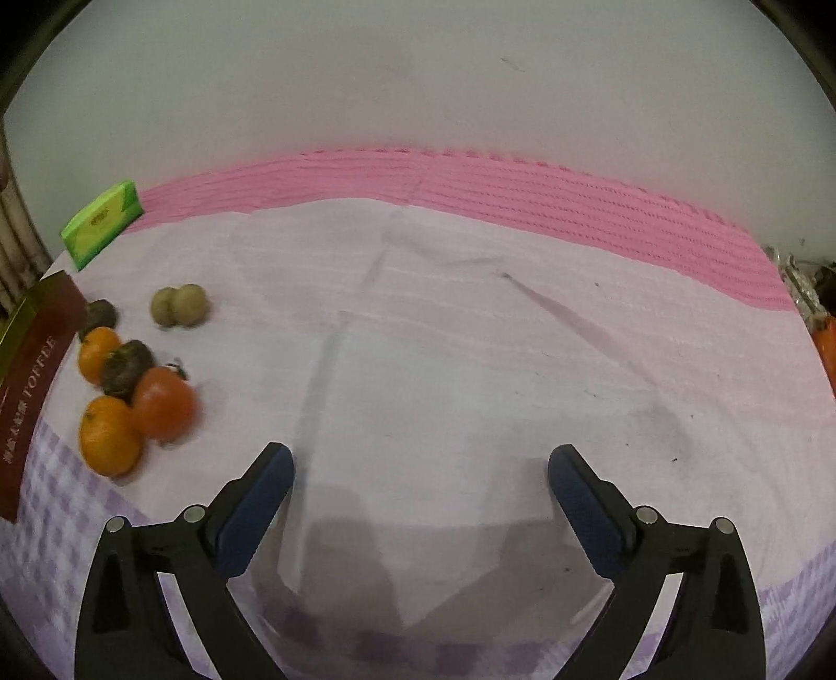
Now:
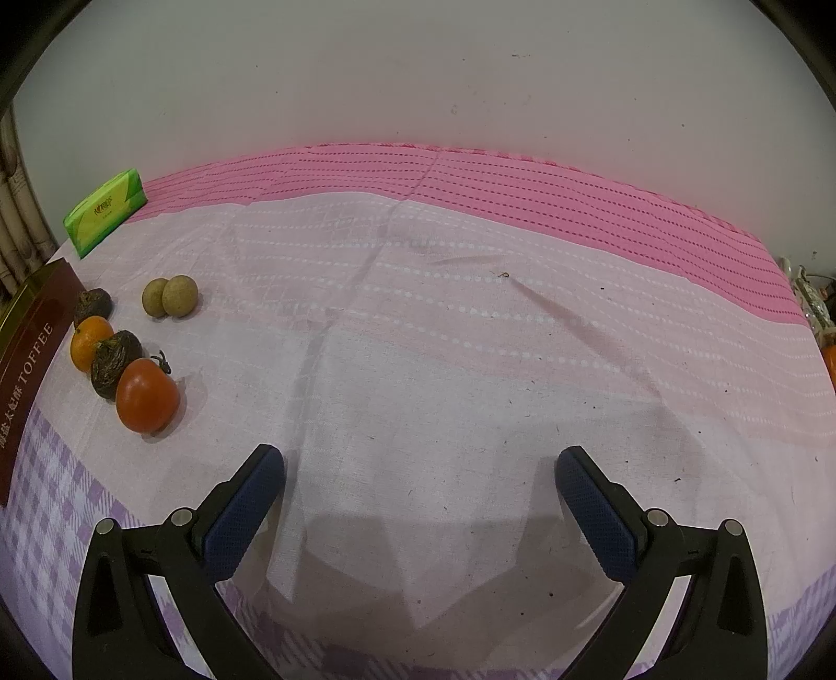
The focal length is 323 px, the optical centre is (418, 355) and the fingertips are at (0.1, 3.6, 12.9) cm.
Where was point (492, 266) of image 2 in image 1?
[493, 267]
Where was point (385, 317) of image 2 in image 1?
[395, 318]
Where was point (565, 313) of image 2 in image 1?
[563, 310]
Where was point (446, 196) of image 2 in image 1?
[445, 200]
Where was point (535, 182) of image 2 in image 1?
[528, 183]
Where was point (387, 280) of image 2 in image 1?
[395, 283]
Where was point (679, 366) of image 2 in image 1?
[673, 356]
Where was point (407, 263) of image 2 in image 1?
[413, 267]
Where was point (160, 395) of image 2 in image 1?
[179, 402]
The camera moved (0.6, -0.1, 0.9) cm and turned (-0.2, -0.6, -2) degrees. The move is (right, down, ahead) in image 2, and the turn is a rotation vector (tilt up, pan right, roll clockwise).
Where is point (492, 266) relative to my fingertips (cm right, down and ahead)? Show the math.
In image 1: (493, 267)
Lens distortion: small
Without the rotation = (493, 267) rotated by (0.2, 0.6, 2) degrees = (500, 268)
Shift in x = 500 − 492 = 8 px, too small to triangulate
Estimated depth ≈ 16.5 cm
Right of the camera ≈ 4.0 cm
Down from the camera ≈ -4.7 cm
From the fingertips = (right, down, depth) − fingertips = (4.0, -4.7, 16.5) − (0.1, 3.6, 12.9) = (3.9, -8.3, 3.6) cm
Between the fingers? no
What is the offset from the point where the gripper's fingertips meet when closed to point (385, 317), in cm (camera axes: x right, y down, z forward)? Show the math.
In image 1: (395, 318)
Lens distortion: small
Without the rotation = (395, 318) rotated by (0.2, 0.6, 2) degrees = (400, 316)
Shift in x = 400 − 385 = 15 px
Pixels from centre = 400 − 418 = -18 px
Depth = (focal length × move right − pixels from centre × move ahead) / shift = (323 × 0.6 − (-18) × 0.9) / 15 = (193.8 − (-16.2)) / 15 = 210 / 15 = 14.0 cm
Right of the camera = (x − centre x) × depth / focal length = (385 − 418) × 14.0 / 323 = -1.4 cm
Down from the camera = (y − centre y) × depth / focal length = (317 − 355) × 14.0 / 323 = -1.6 cm
From the fingertips = (right, down, depth) − fingertips = (-1.4, -1.6, 14.0) − (0.1, 3.6, 12.9) = (-1.5, -5.2, 1.1) cm
Between the fingers? no
